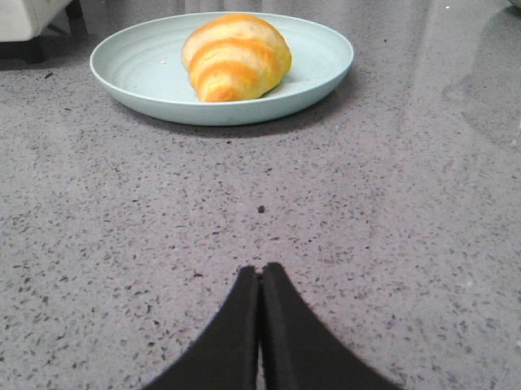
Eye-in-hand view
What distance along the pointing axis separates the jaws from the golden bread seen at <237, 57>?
Approx. 7.6 inches.
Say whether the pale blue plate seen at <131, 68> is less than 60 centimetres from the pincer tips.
Yes.
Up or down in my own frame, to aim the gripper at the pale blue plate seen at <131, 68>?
Up.
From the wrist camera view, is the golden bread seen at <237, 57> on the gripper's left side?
Yes.
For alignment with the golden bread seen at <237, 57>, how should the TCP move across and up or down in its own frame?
Left by 0.6 inches, up by 2.3 inches.
